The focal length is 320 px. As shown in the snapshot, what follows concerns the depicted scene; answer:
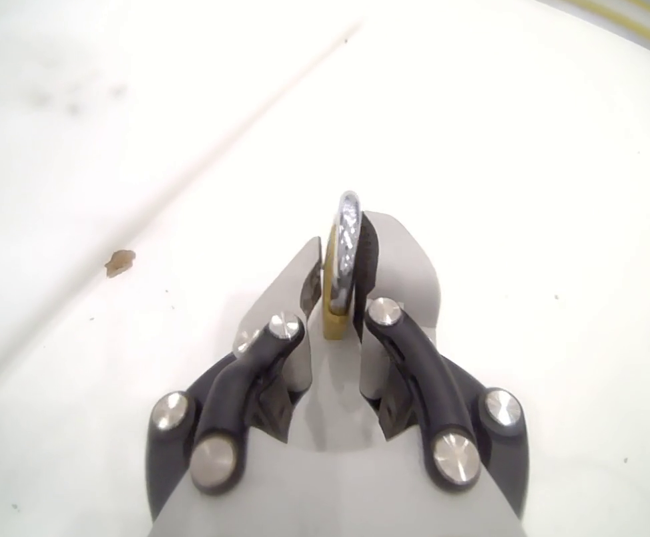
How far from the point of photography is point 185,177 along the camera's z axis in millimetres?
171

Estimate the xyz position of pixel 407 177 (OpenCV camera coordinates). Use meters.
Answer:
(0.046, -0.051, 0.173)

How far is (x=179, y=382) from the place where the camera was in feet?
0.453

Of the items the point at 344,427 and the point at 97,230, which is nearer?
the point at 344,427

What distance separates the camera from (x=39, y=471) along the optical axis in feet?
0.414

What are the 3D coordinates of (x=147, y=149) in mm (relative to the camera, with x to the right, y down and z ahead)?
(-99, -66, 177)

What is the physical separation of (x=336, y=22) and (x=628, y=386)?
28.6cm

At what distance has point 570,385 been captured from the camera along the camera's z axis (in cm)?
13.7

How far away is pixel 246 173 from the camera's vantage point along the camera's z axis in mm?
173

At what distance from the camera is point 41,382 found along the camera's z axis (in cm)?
13.7

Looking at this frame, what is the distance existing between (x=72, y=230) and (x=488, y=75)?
0.268m

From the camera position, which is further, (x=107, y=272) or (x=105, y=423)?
(x=107, y=272)

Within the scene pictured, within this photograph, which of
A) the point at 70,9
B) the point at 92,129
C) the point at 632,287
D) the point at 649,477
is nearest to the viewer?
the point at 649,477

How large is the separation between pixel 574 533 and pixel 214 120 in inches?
10.32

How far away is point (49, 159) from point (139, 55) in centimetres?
9.1

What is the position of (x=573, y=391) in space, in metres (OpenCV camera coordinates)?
(0.111, 0.056, 0.137)

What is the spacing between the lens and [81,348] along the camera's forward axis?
0.142 meters

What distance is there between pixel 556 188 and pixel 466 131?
6.2 cm

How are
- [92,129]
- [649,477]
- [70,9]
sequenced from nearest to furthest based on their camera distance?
[649,477] < [92,129] < [70,9]

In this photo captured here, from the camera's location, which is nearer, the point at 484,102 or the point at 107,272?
the point at 107,272

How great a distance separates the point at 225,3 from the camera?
226 mm

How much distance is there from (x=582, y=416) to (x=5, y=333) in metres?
0.256

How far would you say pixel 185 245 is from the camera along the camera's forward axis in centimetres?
15.8
